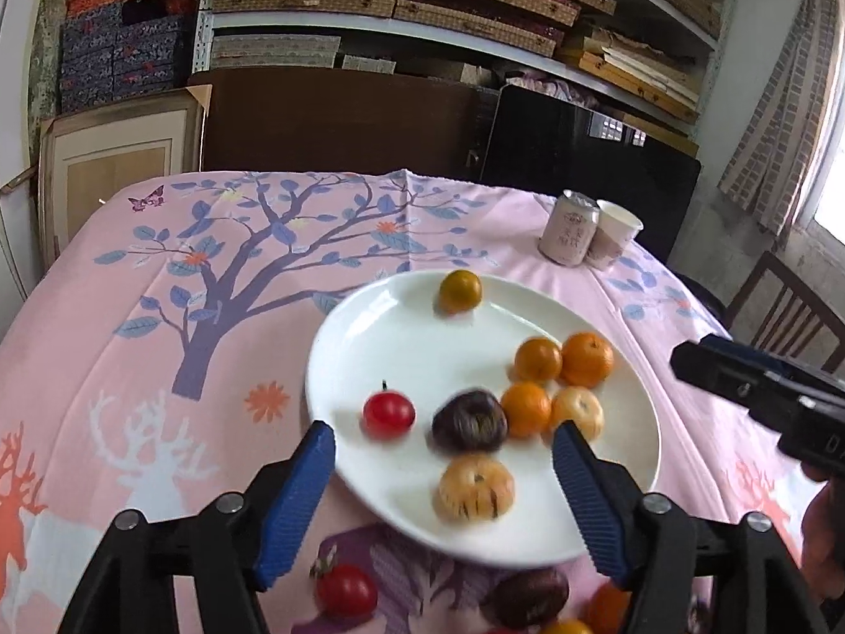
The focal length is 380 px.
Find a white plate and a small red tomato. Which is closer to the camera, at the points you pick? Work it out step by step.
White plate: at (387, 333), depth ≈ 29.5 cm
Small red tomato: at (387, 414), depth ≈ 22.0 cm
Depths: 22.0 < 29.5
Closer: small red tomato
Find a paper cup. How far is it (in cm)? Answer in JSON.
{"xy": [619, 226], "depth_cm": 46.3}
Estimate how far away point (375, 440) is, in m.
0.23
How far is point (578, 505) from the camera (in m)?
0.09
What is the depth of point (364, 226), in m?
0.45
